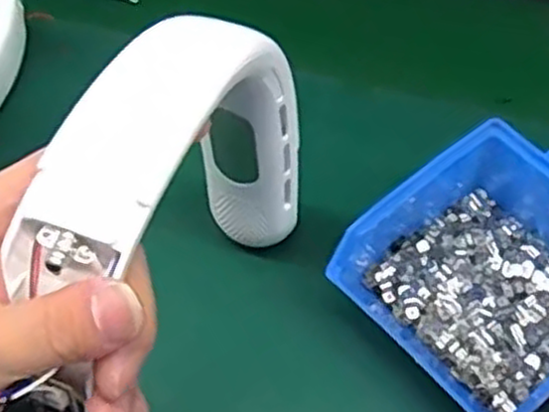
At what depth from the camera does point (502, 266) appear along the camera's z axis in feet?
1.434

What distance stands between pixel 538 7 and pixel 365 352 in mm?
328

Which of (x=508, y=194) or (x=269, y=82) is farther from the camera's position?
(x=508, y=194)

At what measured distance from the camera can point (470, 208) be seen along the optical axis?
0.456 metres

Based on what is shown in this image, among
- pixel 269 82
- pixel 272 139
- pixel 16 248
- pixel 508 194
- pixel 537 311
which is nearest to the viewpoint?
pixel 16 248

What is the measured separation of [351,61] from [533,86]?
0.133 metres

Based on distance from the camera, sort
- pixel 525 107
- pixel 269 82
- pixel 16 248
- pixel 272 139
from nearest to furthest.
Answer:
pixel 16 248
pixel 269 82
pixel 272 139
pixel 525 107

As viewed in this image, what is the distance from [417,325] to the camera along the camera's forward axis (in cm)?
41.5

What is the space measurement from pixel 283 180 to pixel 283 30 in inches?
7.09

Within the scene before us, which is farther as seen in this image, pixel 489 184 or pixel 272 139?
pixel 489 184

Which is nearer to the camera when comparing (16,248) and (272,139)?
(16,248)

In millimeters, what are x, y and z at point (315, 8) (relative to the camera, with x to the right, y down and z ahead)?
(30, -143, 543)

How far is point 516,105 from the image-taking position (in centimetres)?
52.8

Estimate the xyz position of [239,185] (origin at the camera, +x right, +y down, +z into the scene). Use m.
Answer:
(-0.018, -0.011, 0.395)

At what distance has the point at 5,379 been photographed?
0.720 ft

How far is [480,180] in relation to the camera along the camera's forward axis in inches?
18.23

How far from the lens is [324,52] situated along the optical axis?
0.535 metres

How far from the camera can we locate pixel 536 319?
1.356 feet

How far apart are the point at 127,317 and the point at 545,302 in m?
0.278

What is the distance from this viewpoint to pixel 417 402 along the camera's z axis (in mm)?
400

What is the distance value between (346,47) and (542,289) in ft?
0.718

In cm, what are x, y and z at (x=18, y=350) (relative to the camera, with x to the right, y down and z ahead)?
(-7.2, 4.1, 21.7)

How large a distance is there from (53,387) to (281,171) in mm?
179
